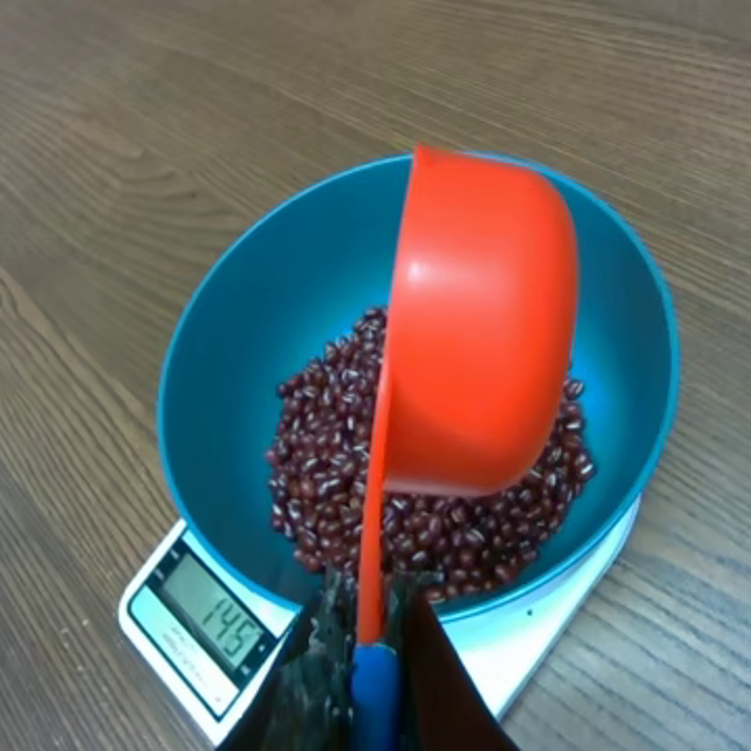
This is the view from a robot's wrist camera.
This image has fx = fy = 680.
[request] What's the spacing between the jaw tips and the blue bowl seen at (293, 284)? Give it in centimeters. Answer in JSON.
[reply] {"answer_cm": 19.8}
[request] Should the hand be moved left or right to match up with the white scale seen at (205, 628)? Answer in JSON.
[reply] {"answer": "left"}
[request] How far back from the lens is the white scale? Give it in centimeters. Answer in JSON.
[reply] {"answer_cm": 27.8}
